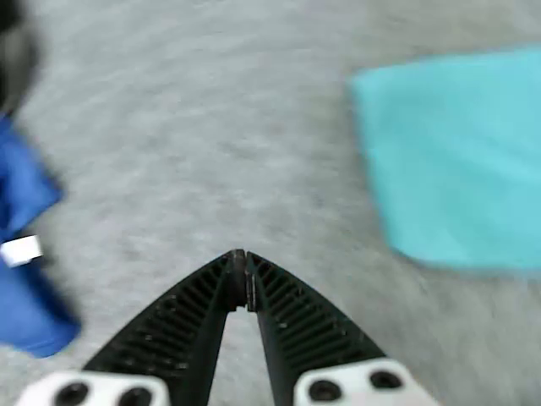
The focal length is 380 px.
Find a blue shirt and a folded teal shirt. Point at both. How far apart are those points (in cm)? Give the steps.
Blue shirt: at (30, 313), depth ≈ 23.2 cm
Folded teal shirt: at (456, 161), depth ≈ 28.0 cm
Offset in the image plane ≈ 29.7 cm
Depth offset = 28.0 − 23.2 = 4.8 cm
Distance = √(offset in the image plane² + depth offset²) = √(29.7² + 4.8²) = 30.1 cm
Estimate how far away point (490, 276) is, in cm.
28.0
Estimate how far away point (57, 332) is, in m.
0.24
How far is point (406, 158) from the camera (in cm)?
27.7
